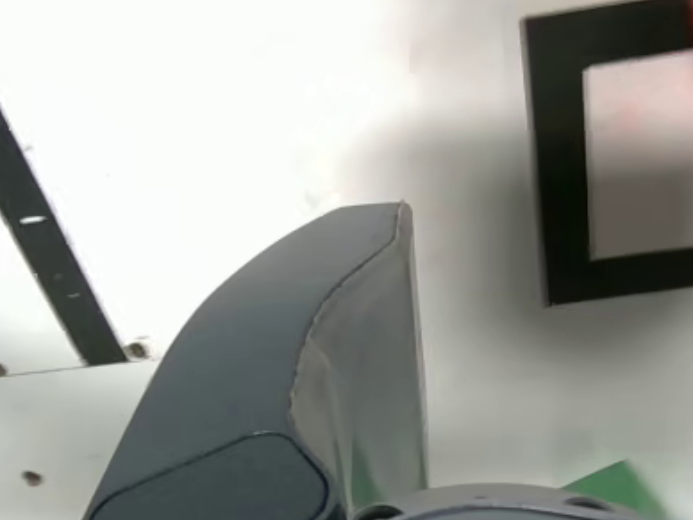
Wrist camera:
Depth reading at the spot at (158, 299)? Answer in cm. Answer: 27.5
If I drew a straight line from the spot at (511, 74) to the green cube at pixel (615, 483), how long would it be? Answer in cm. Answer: 18.6
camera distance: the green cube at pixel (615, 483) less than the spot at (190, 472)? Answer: no
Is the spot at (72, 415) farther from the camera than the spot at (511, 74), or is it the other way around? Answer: spot at (72, 415)
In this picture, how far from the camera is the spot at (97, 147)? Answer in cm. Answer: 24.3
